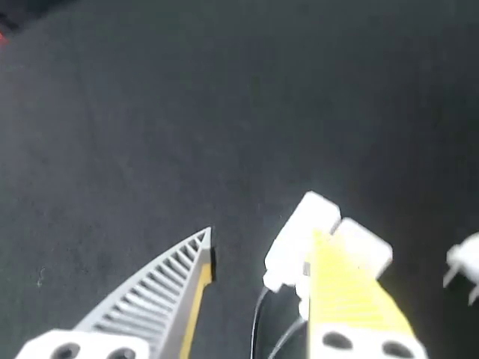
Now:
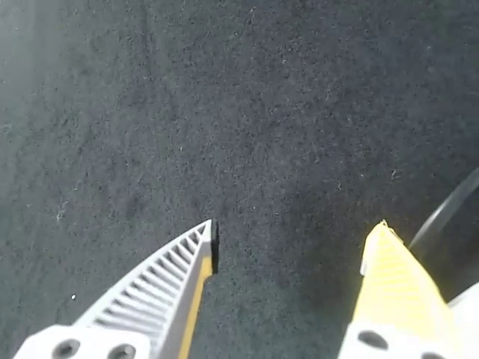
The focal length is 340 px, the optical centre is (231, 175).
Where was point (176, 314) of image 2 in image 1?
on the gripper
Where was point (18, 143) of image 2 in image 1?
out of view
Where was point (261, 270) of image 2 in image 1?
hidden
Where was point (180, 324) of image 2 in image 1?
on the gripper
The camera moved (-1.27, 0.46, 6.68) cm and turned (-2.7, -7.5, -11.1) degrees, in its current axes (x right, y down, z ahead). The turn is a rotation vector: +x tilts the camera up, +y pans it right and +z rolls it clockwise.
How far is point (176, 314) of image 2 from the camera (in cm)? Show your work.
Match in image 1: it moves with the camera, so can't triangulate
Estimated depth ≈ 8.6 cm
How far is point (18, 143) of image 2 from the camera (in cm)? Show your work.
Match in image 1: out of view, so can't triangulate
Estimated depth ≈ 24.1 cm
